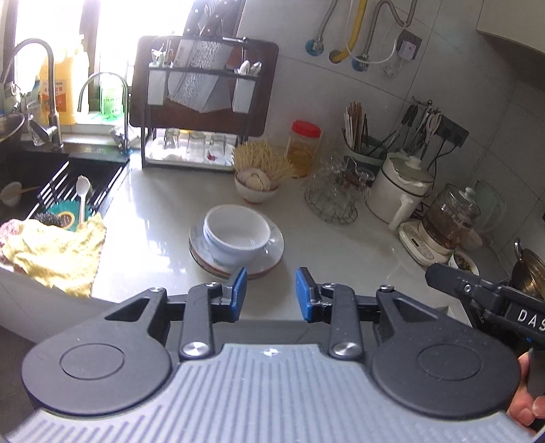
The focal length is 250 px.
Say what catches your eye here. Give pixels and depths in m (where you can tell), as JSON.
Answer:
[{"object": "yellow cloth", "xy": [55, 252], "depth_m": 0.370}, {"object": "kettle", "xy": [450, 222], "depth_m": 0.608}, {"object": "white pot", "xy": [400, 191], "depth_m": 0.687}, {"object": "white bowl", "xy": [236, 235], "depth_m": 0.515}, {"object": "sink", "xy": [51, 184]}]

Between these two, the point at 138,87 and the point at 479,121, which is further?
the point at 479,121

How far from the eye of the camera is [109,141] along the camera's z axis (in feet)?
2.365

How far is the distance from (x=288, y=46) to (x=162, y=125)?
441mm

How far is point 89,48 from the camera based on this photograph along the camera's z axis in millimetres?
613

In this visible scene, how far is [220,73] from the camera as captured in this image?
0.541 meters

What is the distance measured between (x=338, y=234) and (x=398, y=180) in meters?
0.247

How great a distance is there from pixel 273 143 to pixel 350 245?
0.432 m

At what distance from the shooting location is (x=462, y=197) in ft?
1.959

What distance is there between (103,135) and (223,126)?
0.473 m

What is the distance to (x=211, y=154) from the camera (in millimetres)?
741

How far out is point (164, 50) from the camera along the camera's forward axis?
0.490m

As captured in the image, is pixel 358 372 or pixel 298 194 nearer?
pixel 358 372

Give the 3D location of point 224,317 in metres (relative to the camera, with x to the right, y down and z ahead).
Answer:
(-0.020, 0.043, 0.099)

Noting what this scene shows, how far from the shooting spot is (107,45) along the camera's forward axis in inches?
24.81

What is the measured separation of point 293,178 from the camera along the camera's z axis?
0.816 metres

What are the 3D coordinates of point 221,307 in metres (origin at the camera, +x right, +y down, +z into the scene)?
(-0.020, 0.038, 0.097)

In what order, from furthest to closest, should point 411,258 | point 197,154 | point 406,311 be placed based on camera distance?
point 197,154, point 411,258, point 406,311
